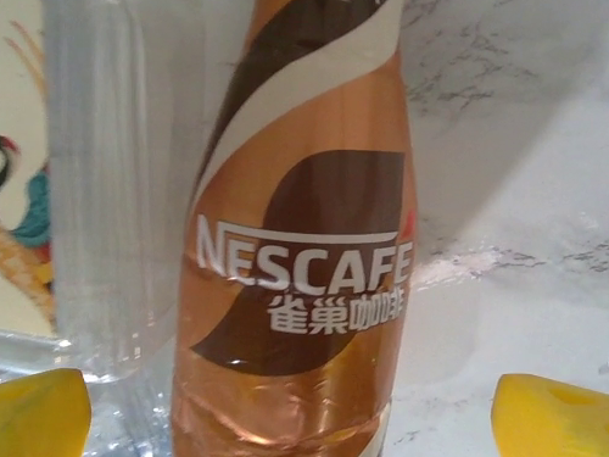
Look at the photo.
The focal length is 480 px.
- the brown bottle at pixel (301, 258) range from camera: 9.5 cm
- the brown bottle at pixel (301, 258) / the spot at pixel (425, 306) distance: 7.7 cm
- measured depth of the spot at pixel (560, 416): 7.5 cm
